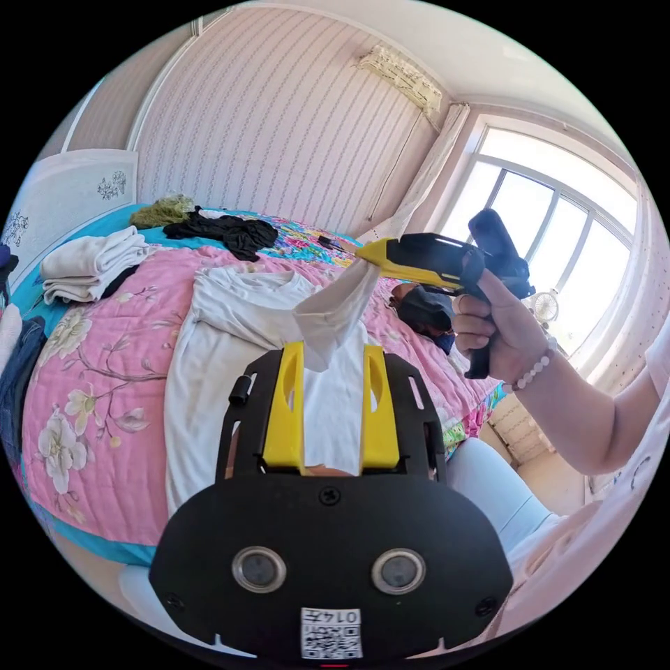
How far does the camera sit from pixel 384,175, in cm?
180.1 cm.
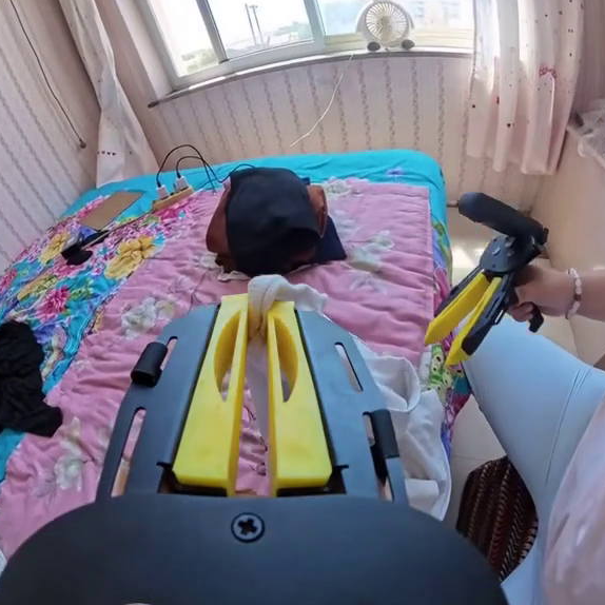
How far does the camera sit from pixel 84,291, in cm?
92.5 cm.
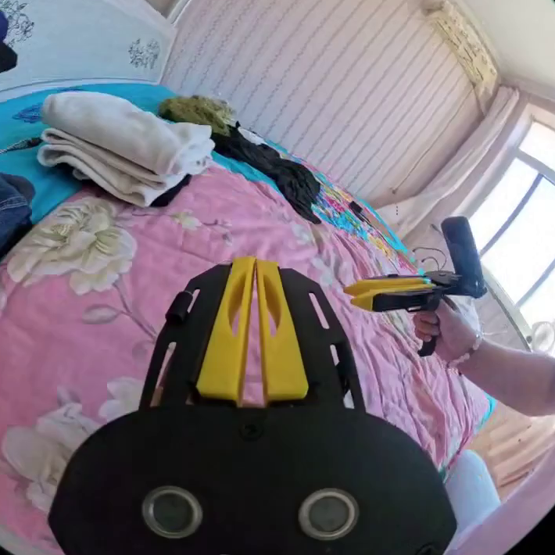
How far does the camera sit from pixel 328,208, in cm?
111.0 cm.
